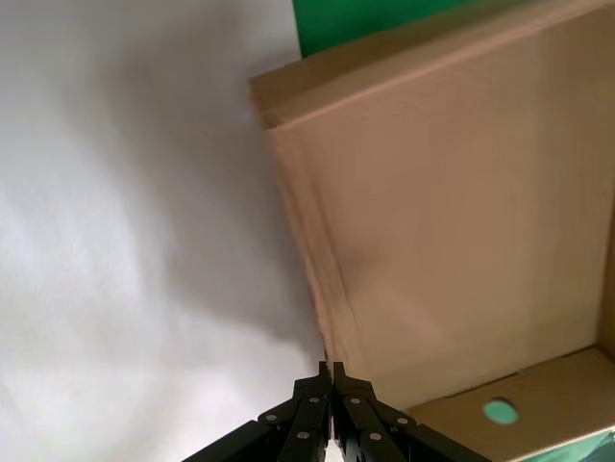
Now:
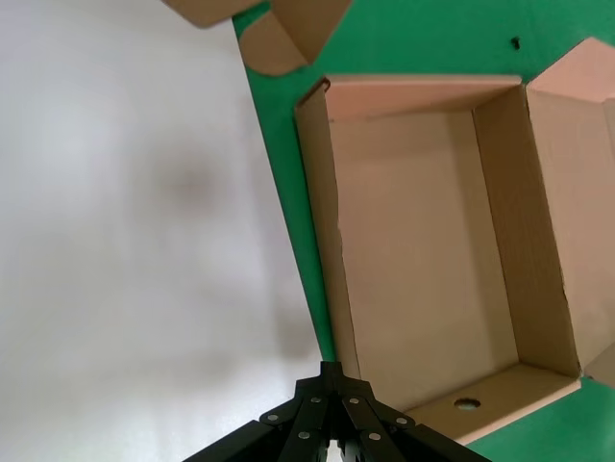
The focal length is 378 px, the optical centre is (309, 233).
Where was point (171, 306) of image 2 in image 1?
[176, 288]
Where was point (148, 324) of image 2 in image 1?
[149, 308]
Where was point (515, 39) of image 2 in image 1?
out of view
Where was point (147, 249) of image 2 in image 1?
[142, 223]
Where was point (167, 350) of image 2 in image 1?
[173, 333]
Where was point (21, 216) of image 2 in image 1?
out of view
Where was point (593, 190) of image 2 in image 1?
out of view
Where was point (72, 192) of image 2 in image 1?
[28, 147]
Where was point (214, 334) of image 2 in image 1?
[227, 315]
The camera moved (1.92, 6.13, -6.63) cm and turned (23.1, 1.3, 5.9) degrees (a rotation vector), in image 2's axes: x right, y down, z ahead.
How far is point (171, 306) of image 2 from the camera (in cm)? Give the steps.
Match in image 1: (176, 288)
Lens distortion: small
With the camera's turn undone = (176, 288) rotated by (-23.1, -1.3, -5.9) degrees = (159, 482)
Shift in y = 482 - 306 = 176 px
Pixels from centre = 482 - 233 = 249 px
Depth = (focal length * move down - pixels from centre * move ahead) / shift = (378 * 6.13 - 249 * (-6.63)) / 176 = (2317.14 - (-1650.87)) / 176 = 3968.01 / 176 = 22.5 cm
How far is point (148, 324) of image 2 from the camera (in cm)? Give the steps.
Match in image 1: (149, 308)
Lens distortion: small
With the camera's turn undone = (149, 308) rotated by (-23.1, -1.3, -5.9) degrees = (125, 515)
Shift in y = 515 - 324 = 191 px
Pixels from centre = 515 - 233 = 282 px
Depth = (focal length * move down - pixels from centre * move ahead) / shift = (378 * 6.13 - 282 * (-6.63)) / 191 = (2317.14 - (-1869.66)) / 191 = 4186.8 / 191 = 21.9 cm
